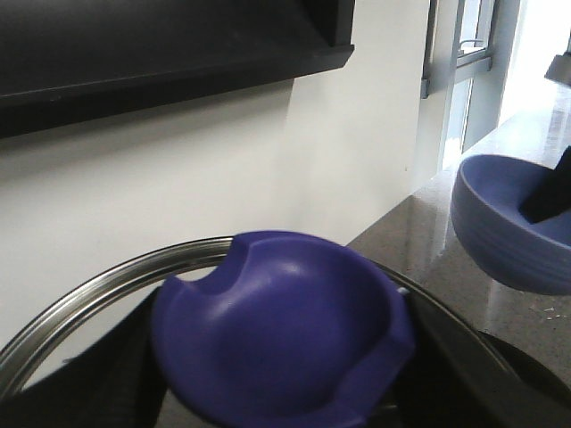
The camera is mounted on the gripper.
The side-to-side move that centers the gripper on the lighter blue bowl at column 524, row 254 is 17.3 centimeters to the right.
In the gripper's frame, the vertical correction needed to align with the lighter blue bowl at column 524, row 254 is 7.8 centimeters down.
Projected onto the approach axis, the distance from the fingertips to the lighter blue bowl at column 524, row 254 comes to 18.3 centimeters.
